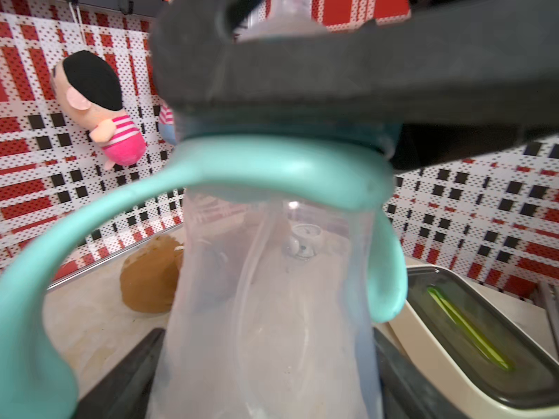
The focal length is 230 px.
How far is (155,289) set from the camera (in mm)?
350

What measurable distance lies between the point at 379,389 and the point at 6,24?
584mm

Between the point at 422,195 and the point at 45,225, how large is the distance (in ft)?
2.615

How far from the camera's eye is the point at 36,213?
1.347ft

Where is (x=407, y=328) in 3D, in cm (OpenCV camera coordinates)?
(17.7, 15.5, 34.4)

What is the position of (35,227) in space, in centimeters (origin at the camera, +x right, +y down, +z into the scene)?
(-46.7, 3.2, 41.5)

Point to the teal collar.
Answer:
(285, 125)

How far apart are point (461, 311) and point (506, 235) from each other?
0.272m

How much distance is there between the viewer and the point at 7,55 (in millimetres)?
325

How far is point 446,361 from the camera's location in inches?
11.22

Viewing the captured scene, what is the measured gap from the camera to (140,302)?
354 millimetres

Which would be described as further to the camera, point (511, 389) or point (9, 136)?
point (9, 136)

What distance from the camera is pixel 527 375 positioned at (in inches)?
10.75

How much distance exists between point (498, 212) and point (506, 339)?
0.281 meters

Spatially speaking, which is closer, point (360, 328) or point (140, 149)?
point (360, 328)

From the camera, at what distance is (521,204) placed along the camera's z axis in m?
0.476

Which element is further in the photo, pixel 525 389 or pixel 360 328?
pixel 525 389

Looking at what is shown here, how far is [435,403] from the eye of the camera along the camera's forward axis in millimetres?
63
